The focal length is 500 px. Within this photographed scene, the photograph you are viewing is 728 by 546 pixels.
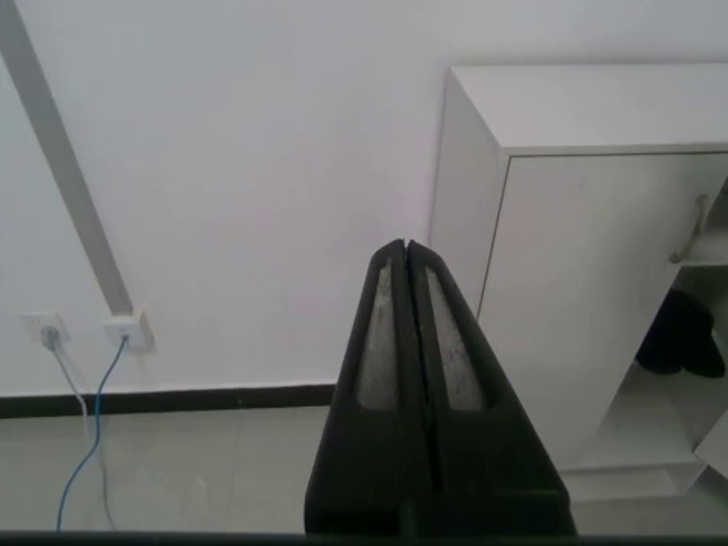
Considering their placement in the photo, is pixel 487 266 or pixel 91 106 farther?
pixel 91 106

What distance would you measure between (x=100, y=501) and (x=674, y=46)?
126.9 centimetres

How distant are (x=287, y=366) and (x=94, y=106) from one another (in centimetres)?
60.9

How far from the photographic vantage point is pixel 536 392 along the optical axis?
73.2cm

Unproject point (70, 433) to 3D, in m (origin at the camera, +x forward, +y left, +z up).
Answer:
(1.085, 0.645, -0.351)

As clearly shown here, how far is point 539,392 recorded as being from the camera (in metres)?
0.733

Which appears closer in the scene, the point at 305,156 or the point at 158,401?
the point at 305,156

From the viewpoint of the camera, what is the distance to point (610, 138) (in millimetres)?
482

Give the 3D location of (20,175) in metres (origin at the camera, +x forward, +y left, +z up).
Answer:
(0.744, 0.515, 0.147)

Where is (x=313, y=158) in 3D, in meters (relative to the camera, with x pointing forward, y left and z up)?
(0.764, 0.078, 0.175)

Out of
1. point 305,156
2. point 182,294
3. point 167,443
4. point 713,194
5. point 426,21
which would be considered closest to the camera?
point 713,194

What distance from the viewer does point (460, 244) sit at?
661 millimetres

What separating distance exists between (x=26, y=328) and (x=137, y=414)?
12.09 inches

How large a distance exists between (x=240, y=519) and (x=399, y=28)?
0.898 metres

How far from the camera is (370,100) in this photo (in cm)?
71.5

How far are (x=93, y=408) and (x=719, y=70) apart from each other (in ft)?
4.296

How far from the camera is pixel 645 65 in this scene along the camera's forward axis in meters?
0.687

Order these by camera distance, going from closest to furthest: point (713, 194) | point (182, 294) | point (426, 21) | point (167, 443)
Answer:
point (713, 194), point (426, 21), point (182, 294), point (167, 443)

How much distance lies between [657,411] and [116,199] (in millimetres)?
1067

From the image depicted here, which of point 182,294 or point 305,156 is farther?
point 182,294

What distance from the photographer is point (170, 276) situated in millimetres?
886

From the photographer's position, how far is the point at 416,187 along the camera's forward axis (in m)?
0.811

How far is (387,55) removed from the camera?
0.678 meters
